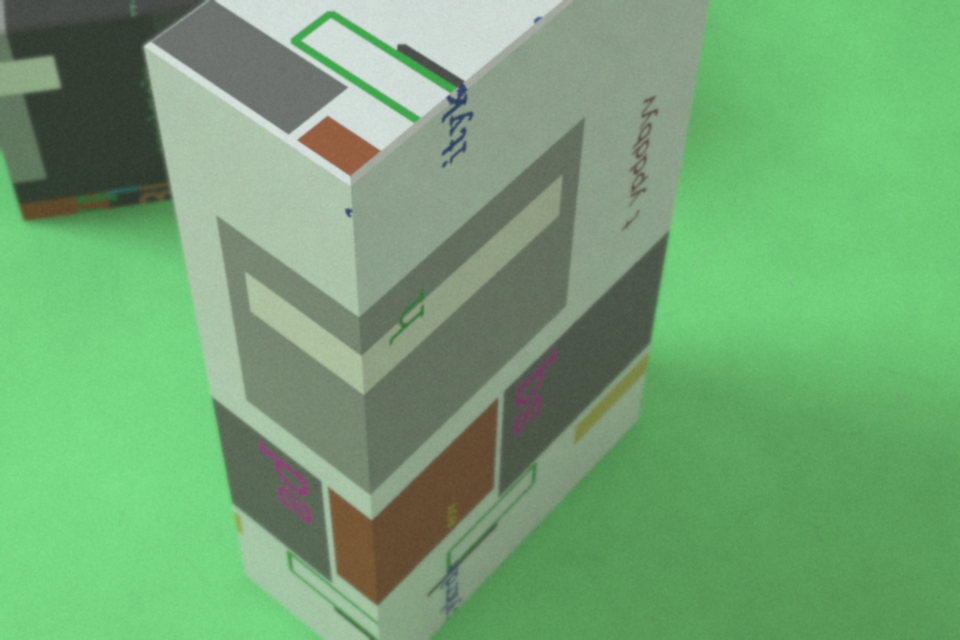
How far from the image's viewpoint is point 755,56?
488 mm

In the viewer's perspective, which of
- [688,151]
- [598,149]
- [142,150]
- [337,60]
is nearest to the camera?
[337,60]

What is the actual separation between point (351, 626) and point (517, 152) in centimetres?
12.8

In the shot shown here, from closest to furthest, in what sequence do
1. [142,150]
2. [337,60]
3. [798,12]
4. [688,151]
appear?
[337,60] → [142,150] → [688,151] → [798,12]

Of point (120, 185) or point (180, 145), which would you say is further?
point (120, 185)

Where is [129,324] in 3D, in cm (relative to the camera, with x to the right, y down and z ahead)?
(-8.9, 0.1, 42.6)

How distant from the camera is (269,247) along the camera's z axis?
26.6 cm

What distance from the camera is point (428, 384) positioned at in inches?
11.65

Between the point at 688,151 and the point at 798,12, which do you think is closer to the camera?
the point at 688,151

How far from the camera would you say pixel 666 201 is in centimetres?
34.1

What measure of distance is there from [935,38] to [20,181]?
263mm

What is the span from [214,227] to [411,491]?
7.1cm

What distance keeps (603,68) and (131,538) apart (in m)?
0.174

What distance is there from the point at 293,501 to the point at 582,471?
0.090m

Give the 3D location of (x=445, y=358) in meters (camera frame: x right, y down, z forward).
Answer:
(-0.006, 0.007, 0.295)

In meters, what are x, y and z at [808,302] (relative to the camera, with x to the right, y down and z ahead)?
(0.085, -0.005, 0.434)

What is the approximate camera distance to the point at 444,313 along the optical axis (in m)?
0.285

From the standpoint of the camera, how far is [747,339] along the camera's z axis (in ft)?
1.401

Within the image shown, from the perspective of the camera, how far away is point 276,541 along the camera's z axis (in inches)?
13.93

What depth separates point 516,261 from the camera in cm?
29.7

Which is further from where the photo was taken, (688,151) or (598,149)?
(688,151)

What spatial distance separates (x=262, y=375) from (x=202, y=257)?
27 millimetres

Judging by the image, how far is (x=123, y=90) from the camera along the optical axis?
41.5cm
